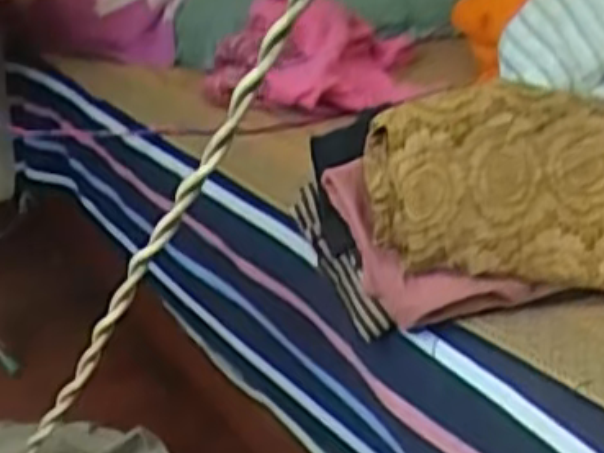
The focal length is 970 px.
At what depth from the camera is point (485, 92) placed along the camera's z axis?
0.59 meters

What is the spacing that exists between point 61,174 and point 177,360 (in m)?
0.28

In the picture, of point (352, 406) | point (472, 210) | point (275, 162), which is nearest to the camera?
point (472, 210)

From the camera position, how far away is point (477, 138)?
1.894 ft

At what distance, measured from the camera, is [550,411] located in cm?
54.1

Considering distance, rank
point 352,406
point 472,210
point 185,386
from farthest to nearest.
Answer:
point 185,386 → point 352,406 → point 472,210

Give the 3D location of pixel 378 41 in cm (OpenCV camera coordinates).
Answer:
(8.9, -21.5, 112.8)

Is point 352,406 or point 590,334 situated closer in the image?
point 590,334

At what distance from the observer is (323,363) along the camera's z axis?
2.574 ft

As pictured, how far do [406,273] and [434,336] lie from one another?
0.05 metres

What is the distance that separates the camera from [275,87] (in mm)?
975

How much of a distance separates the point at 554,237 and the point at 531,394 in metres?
0.09

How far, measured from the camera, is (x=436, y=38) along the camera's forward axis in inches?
45.15

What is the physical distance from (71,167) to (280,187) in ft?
0.86

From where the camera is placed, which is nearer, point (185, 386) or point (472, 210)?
point (472, 210)

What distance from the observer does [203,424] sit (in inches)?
43.71

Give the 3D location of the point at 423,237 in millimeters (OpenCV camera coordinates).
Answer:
(69, 7, 558)

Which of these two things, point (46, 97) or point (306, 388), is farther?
point (46, 97)

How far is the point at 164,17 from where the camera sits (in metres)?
1.06

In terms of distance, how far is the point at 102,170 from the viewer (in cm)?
104.8

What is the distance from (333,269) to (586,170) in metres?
0.18

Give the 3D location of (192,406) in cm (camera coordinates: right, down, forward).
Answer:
(-12.4, 20.3, 109.7)

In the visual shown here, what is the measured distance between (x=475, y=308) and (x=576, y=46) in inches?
16.55
